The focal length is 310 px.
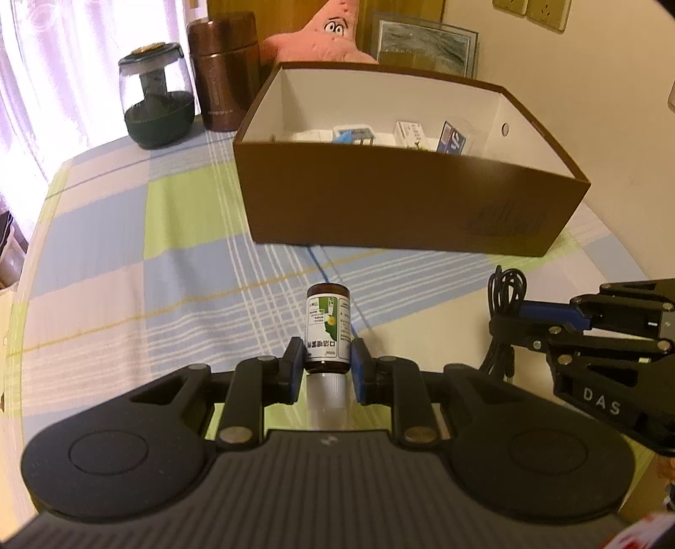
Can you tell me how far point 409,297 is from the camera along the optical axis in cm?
28.1

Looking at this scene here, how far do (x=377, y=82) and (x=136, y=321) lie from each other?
1.384 ft

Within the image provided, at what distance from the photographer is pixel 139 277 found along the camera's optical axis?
11.00 inches

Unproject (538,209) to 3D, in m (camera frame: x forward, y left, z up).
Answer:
(0.257, -0.207, 0.058)

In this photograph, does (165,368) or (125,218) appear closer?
(165,368)

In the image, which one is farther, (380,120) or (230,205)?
(380,120)

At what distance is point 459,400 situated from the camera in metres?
0.076

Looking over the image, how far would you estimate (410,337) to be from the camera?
0.841 feet

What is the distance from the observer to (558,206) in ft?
0.822

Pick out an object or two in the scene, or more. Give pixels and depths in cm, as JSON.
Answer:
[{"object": "brown spray bottle", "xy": [328, 327], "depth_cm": 14.7}, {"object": "brown cardboard box", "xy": [401, 211], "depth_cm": 27.3}, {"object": "checked bench", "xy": [127, 254], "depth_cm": 29.6}]

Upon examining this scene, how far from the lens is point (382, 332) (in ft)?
0.851

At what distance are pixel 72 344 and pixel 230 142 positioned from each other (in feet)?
1.173

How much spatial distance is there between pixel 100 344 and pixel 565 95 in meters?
0.720

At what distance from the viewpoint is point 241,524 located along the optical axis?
3.6 cm

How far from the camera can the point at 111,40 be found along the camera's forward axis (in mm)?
777

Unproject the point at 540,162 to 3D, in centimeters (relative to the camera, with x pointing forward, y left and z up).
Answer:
(31.0, -26.1, 13.1)

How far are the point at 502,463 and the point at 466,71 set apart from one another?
0.669 meters

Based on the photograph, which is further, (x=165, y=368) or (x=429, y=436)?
(x=165, y=368)
